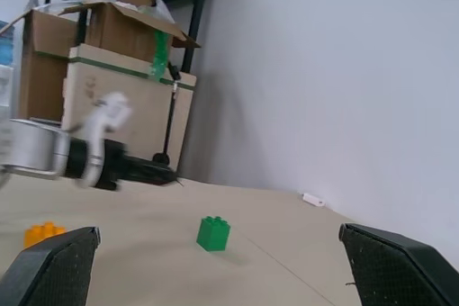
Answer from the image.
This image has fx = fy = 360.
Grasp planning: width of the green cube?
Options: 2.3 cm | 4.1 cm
4.1 cm
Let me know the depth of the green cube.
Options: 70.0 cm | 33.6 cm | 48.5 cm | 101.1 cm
48.5 cm
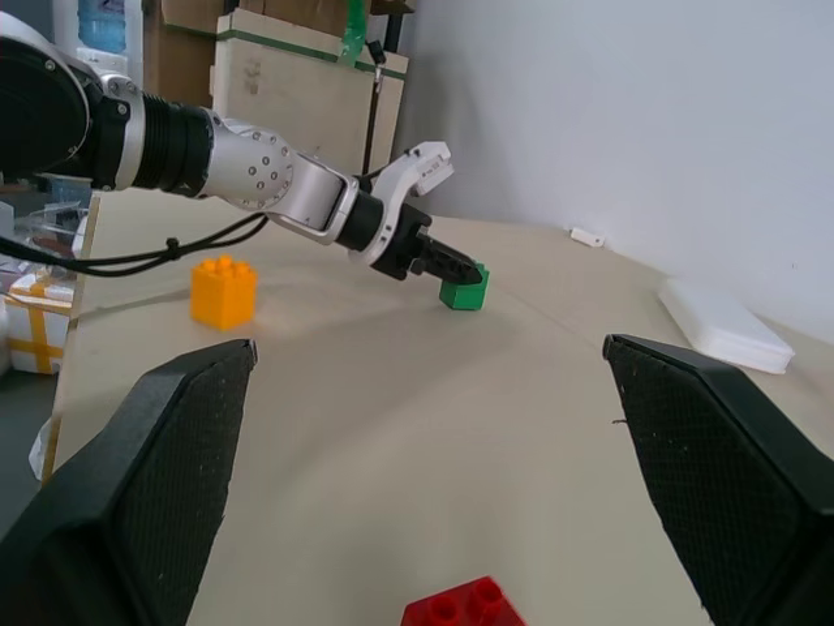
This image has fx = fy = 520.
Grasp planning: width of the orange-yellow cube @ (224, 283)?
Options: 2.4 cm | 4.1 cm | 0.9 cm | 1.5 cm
4.1 cm
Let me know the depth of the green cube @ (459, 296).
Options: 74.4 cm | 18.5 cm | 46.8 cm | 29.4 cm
46.8 cm
